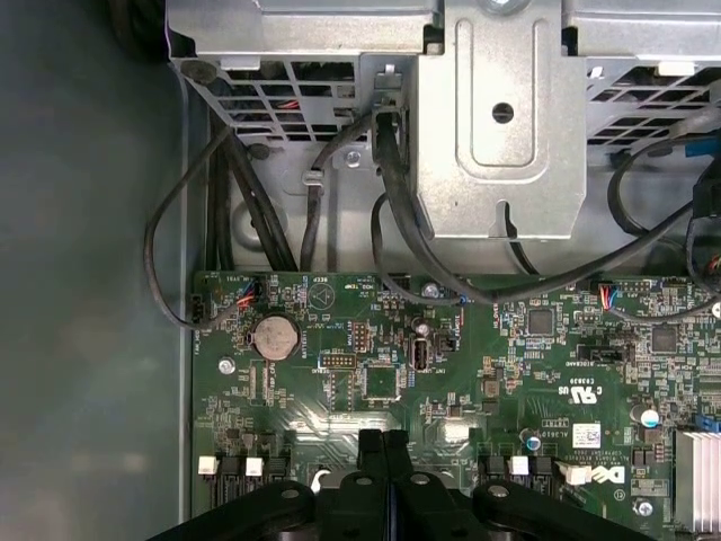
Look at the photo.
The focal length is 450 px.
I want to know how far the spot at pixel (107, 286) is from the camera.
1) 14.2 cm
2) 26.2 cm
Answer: 1)
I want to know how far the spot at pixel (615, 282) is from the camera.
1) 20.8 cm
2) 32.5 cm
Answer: 1)
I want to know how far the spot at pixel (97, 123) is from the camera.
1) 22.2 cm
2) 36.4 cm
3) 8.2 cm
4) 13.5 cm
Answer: 4)
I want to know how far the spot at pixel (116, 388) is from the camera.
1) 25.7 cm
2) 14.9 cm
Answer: 2)
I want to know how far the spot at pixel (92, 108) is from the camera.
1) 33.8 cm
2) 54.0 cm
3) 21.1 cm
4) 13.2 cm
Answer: 4)
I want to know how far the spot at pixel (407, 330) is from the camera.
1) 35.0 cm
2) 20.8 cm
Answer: 2)
